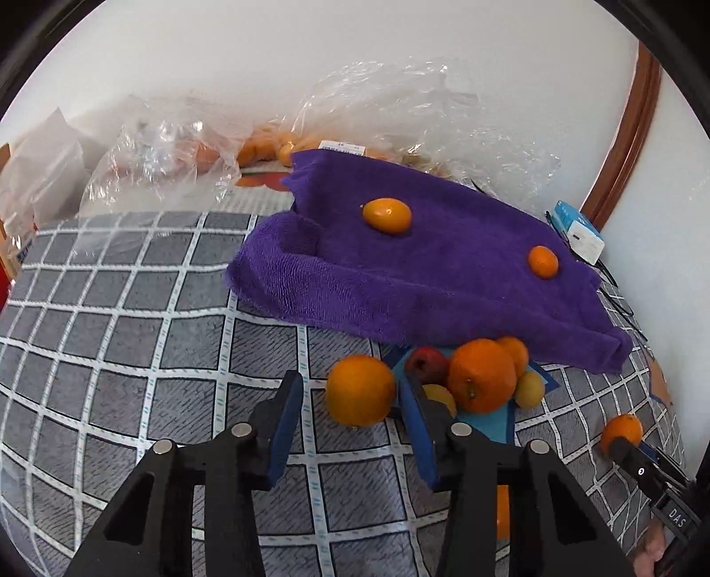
sensor-to-surface at (220,193) distance (inches)	7.3
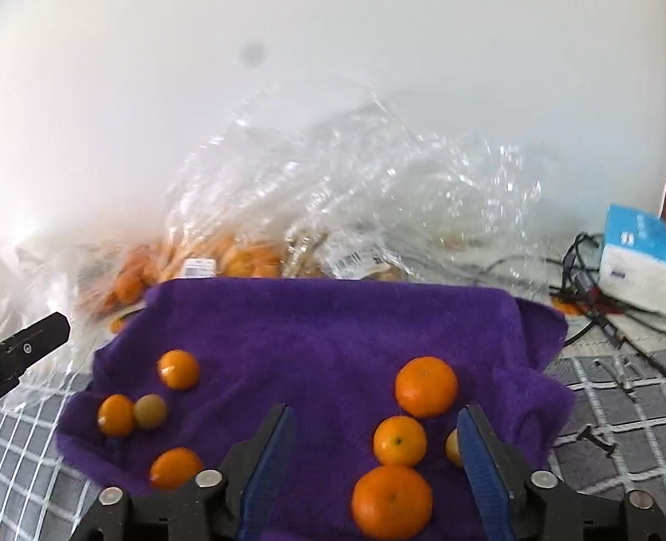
sensor-to-surface at (357,226) distance (inches)	13.3
